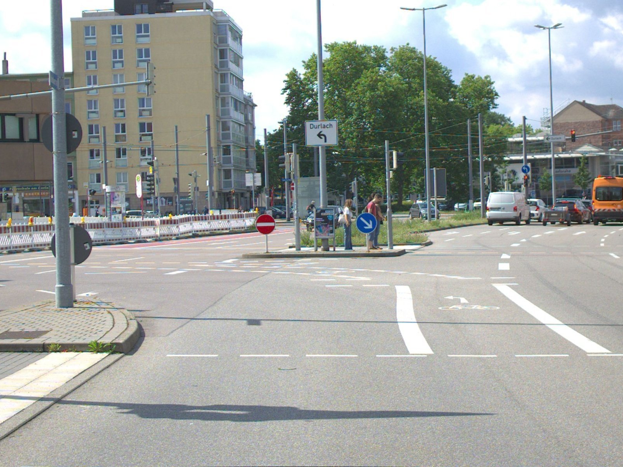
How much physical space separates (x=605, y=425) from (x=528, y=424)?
0.54 meters

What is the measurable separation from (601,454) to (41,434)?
3.71 meters

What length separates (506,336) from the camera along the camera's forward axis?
15760 millimetres

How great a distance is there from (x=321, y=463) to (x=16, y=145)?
184 ft

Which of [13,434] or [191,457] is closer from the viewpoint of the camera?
[191,457]

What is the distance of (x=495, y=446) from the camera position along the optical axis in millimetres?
8614

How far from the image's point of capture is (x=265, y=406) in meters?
10.3

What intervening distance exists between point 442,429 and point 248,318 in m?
9.20

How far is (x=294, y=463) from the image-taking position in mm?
7951

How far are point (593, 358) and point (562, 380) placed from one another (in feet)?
5.67

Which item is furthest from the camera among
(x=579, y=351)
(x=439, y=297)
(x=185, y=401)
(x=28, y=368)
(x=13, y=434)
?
(x=439, y=297)

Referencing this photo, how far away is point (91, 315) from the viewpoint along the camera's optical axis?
17.4 metres

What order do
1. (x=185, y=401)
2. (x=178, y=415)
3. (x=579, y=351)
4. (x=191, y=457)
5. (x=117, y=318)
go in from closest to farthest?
(x=191, y=457)
(x=178, y=415)
(x=185, y=401)
(x=579, y=351)
(x=117, y=318)

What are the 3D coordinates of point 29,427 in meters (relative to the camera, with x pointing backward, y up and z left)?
(-9.23, -1.34, 1.95)

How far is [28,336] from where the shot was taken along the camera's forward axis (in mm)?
14683

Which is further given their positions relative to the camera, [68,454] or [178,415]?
[178,415]

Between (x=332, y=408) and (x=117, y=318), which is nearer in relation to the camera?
(x=332, y=408)

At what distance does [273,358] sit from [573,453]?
5584 millimetres

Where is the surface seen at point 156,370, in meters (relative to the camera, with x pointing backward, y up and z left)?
(-12.59, -1.28, 1.46)

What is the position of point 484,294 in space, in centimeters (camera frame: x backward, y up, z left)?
(-2270, -103, -294)

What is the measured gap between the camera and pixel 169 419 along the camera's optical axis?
32.1 feet

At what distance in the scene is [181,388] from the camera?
37.3 ft

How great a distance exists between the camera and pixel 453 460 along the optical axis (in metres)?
8.13
